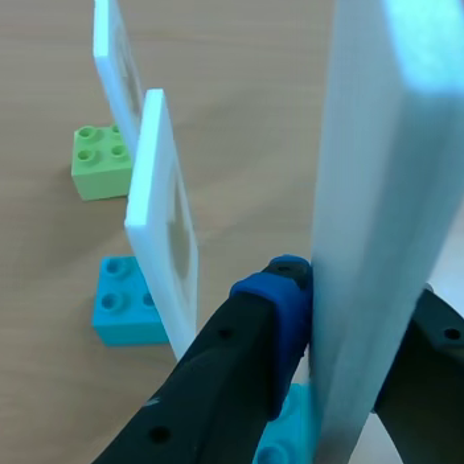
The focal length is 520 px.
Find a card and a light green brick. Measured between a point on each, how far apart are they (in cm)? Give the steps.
Card: at (398, 181), depth ~ 5.2 cm
Light green brick: at (101, 163), depth ~ 23.9 cm
Gap in the image plane ~ 10.2 cm
Depth gap = 23.9 - 5.2 = 18.7 cm
Distance = sqrt(gap in the image plane**2 + depth gap**2) = sqrt(10.2**2 + 18.7**2) = 21.3 cm
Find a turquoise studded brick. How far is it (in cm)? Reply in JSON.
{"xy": [286, 451], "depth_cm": 15.4}
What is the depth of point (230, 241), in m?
0.240
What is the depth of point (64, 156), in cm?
26.8
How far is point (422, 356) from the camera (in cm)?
9.2
